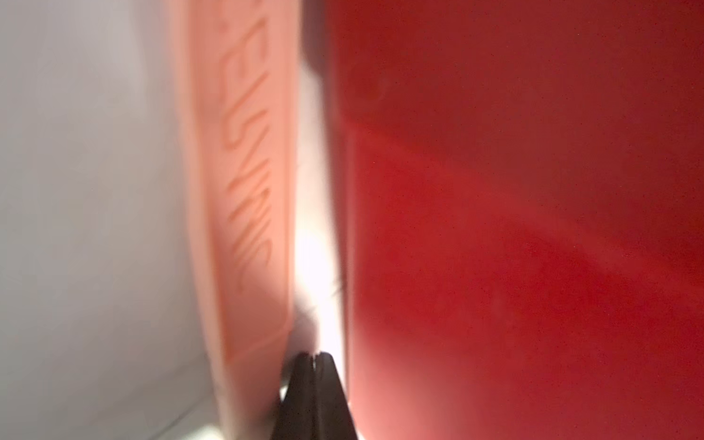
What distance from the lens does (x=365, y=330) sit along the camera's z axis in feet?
0.286

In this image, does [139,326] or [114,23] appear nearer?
[114,23]

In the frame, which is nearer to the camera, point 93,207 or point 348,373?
point 93,207

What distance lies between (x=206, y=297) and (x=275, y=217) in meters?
0.020

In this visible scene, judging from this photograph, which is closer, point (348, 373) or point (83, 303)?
point (83, 303)

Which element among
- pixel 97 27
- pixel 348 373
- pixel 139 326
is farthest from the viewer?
pixel 348 373

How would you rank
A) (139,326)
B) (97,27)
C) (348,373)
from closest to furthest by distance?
(97,27) → (139,326) → (348,373)

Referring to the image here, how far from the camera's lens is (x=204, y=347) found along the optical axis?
0.223ft

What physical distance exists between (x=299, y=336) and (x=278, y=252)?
0.105 feet

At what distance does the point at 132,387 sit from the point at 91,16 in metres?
0.060

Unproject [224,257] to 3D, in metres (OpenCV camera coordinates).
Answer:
(-0.024, 0.006, 0.058)

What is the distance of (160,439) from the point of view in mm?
71

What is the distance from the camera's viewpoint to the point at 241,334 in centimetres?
7.0

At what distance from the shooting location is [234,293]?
63 millimetres

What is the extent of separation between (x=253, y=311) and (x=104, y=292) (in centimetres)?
2.9

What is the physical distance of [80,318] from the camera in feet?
0.154

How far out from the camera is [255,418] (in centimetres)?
8.7

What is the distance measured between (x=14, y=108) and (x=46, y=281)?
23mm

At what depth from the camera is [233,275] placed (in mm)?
61

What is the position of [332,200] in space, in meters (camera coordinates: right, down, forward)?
(-0.005, -0.005, 0.074)

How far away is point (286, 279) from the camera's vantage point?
0.238ft

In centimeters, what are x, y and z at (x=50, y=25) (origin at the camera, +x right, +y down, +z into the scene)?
(-3.3, -2.0, 3.0)

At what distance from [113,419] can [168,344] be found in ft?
0.055
